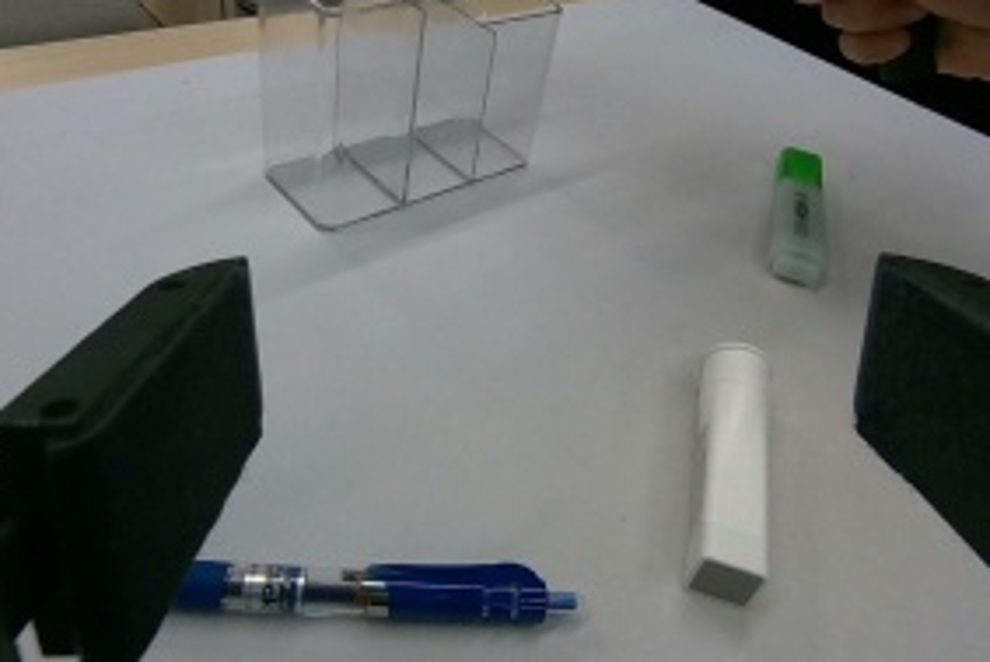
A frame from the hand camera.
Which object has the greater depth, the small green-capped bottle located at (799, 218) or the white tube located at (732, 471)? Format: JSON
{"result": "small green-capped bottle"}
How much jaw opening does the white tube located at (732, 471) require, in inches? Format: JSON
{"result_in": 0.8}
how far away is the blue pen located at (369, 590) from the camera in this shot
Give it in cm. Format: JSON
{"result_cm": 20.1}
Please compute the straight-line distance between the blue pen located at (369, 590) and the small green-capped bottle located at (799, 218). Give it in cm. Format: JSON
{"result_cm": 27.4}
